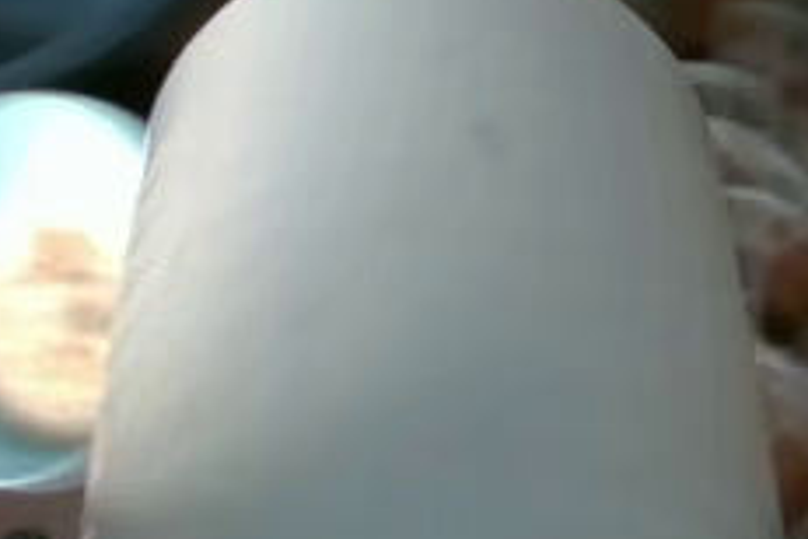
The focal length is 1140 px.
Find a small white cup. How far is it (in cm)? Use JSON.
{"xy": [438, 355], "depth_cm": 8.2}
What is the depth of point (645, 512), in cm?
7.9
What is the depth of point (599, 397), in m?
0.083
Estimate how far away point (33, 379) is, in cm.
37.2
